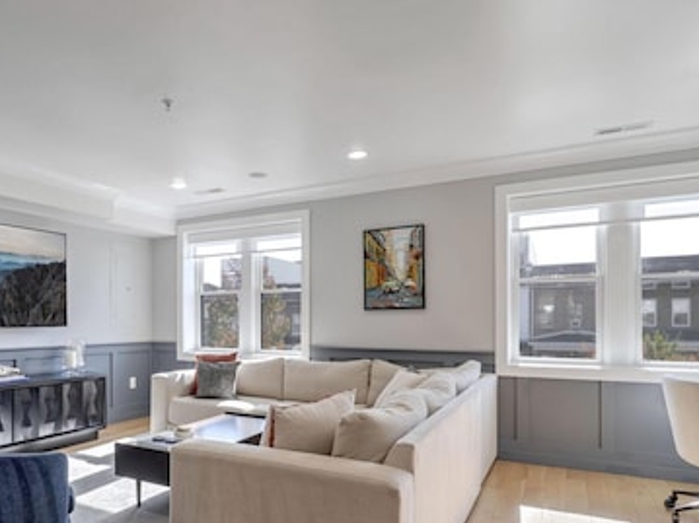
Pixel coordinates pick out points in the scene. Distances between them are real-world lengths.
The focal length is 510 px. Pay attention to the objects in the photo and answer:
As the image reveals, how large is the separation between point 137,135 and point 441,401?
8.97 ft

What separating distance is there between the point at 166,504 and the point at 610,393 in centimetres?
351

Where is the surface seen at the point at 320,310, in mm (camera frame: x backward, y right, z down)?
(-5316, -350, 534)

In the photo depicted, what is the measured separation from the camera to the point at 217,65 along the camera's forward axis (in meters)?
2.70

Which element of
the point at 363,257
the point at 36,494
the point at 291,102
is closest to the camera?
the point at 36,494

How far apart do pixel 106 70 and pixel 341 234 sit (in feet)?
9.84

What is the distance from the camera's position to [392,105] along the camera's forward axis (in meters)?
3.39

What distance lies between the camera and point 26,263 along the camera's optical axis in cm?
457

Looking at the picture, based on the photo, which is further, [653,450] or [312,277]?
[312,277]

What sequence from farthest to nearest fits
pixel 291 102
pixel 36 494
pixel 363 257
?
pixel 363 257 → pixel 291 102 → pixel 36 494

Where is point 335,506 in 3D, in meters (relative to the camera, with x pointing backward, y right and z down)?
(-1.79, -0.06, 0.91)

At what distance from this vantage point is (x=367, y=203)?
17.2 feet

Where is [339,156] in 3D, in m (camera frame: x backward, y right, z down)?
(-4.35, -0.13, -0.84)

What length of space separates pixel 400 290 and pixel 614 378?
6.02ft

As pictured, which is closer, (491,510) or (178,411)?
(491,510)

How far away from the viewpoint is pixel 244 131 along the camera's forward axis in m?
3.64

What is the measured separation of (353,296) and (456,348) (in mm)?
1115

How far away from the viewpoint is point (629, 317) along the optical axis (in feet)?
14.6

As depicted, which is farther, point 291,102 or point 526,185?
point 526,185

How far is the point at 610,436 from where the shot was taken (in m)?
4.29

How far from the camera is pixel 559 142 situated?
14.1ft

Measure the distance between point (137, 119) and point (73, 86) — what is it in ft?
1.75

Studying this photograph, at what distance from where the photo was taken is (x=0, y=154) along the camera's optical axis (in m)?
3.77
